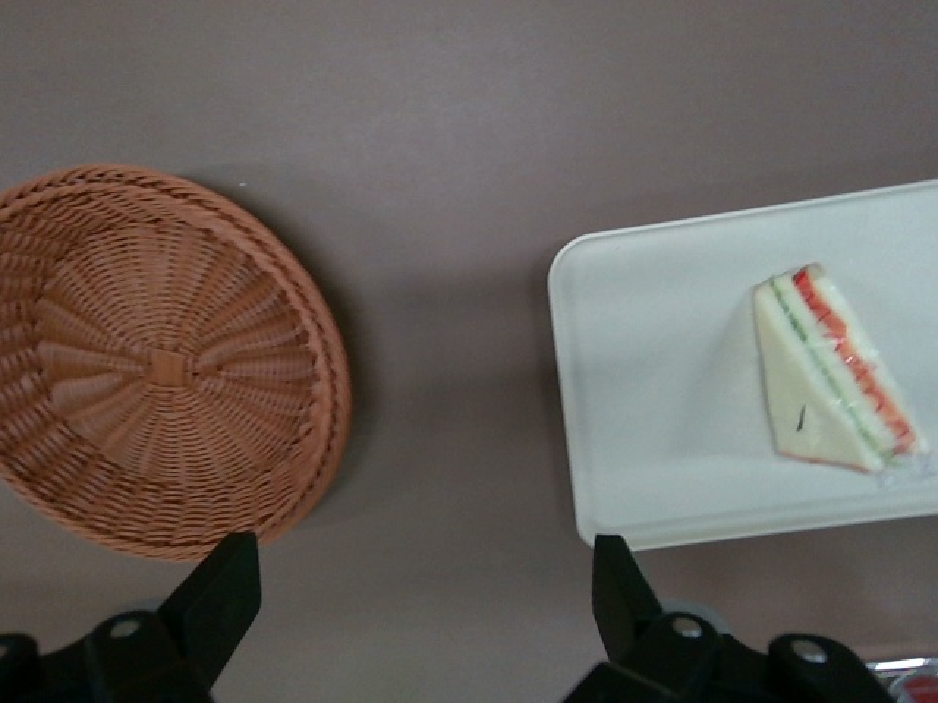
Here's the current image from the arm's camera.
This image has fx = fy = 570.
Q1. How far must the end effector move forward until its tips are level with the reddish-brown basket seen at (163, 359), in cm?
A1. 27.7cm

Q2. Does the reddish-brown basket lie left or right of the jaws?
A2. Left

Q3. Where's the sandwich relative to you, gripper frame, all three ways, in cm?
A3. Right 24.8cm, up 1.0cm, forward 20.7cm

Q4. how far in front of the tool tip is the cream tray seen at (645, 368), along the approach
(in cm)
A4. 27.7cm

Q5. In which lateral direction, left or right, does the cream tray sit relative to the gripper?
A5. Right

